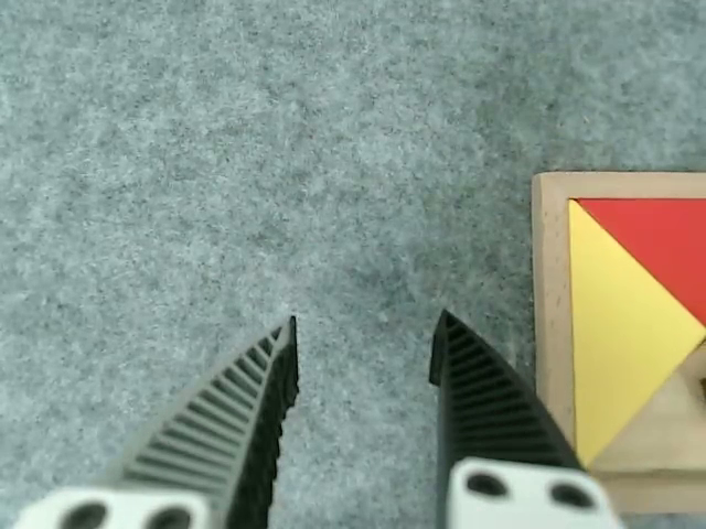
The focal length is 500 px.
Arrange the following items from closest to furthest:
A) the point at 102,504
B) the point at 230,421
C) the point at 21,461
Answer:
the point at 102,504
the point at 230,421
the point at 21,461

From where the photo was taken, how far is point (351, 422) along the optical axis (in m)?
0.180

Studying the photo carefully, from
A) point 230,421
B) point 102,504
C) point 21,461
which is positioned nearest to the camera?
point 102,504

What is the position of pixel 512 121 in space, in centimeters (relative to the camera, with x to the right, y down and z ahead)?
(6.1, -5.5, 19.0)

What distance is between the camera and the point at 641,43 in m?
0.194

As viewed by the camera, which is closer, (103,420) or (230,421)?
(230,421)

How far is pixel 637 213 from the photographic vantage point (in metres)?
0.181

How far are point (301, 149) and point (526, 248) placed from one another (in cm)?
9.2

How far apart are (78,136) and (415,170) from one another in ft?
0.408

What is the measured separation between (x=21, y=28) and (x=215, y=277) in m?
0.119

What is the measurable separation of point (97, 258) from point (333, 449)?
0.358 feet

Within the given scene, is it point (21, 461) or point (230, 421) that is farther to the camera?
point (21, 461)

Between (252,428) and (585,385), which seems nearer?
(252,428)

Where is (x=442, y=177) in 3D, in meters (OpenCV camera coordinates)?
(0.035, -0.033, 0.187)

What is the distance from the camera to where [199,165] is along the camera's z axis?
183 millimetres

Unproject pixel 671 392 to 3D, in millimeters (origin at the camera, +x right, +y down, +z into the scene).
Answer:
(117, 46, 182)

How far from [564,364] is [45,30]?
0.739ft

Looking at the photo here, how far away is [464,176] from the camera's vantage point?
18.8 cm

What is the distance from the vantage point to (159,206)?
0.182 metres

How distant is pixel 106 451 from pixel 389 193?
13.7 cm

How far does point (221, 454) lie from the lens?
3.28 inches

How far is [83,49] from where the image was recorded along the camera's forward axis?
185mm

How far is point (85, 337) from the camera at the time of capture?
0.178 meters
